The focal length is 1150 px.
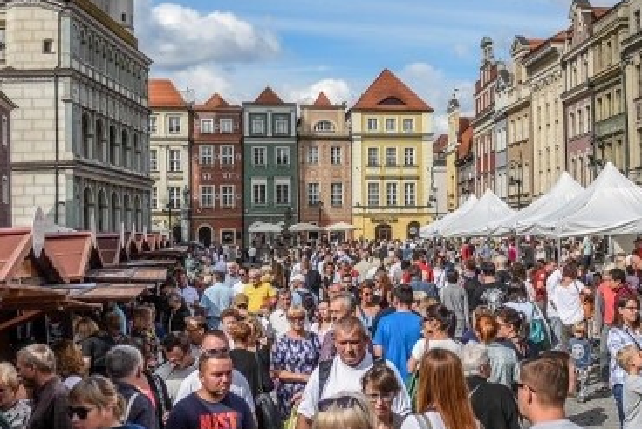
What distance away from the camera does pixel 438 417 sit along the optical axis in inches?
228

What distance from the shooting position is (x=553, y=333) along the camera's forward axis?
1690cm

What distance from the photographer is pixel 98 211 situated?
6649 centimetres

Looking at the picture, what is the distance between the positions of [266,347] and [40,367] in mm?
5867

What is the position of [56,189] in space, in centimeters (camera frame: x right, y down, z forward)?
(-1351, -129, 6109)

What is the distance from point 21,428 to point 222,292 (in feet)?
38.9

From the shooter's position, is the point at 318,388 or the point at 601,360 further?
the point at 601,360

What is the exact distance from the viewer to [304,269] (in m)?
28.0

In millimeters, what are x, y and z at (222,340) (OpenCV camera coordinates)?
(-655, 854, 7865)

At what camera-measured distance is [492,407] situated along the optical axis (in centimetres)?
672

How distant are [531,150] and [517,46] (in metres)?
8.25

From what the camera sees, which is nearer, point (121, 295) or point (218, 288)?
point (121, 295)

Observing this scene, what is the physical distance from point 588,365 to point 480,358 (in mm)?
9896

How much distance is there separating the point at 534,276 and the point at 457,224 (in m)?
6.30

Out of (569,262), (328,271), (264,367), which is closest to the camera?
(264,367)

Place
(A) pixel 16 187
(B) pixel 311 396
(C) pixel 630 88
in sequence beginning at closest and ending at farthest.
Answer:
1. (B) pixel 311 396
2. (C) pixel 630 88
3. (A) pixel 16 187

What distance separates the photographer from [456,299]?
17106mm

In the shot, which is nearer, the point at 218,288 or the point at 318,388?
the point at 318,388

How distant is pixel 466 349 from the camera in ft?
25.3

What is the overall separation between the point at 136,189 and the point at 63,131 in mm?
16410

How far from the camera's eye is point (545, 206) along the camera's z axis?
22949 millimetres

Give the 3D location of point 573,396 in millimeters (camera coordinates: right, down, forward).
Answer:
(3494, 2531, 15707)

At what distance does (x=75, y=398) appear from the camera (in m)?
5.98
